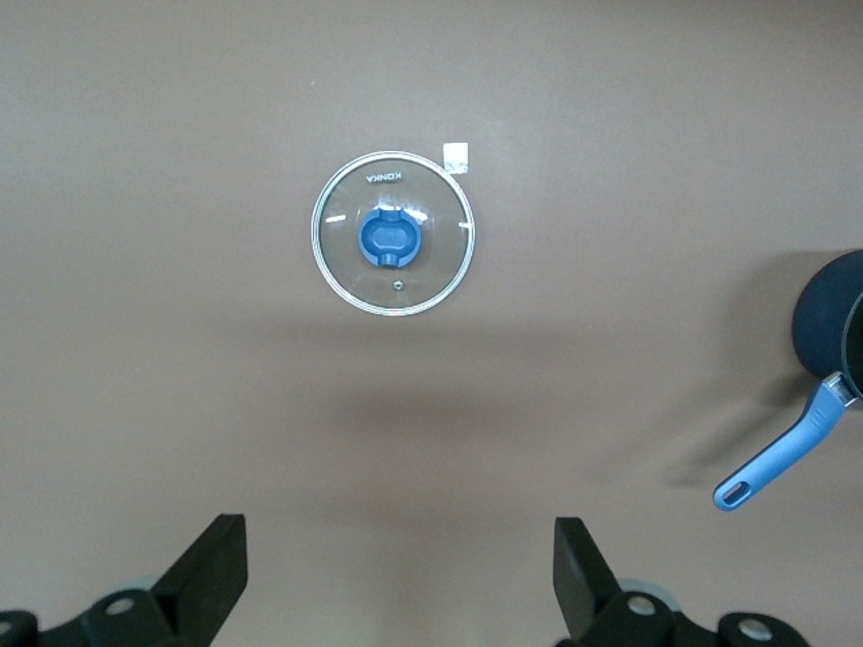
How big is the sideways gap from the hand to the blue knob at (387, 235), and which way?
3.7 centimeters to the left
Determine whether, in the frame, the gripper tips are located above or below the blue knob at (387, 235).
Below
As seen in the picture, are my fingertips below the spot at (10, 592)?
No
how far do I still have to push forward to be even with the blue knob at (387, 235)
Approx. 35.3 centimeters
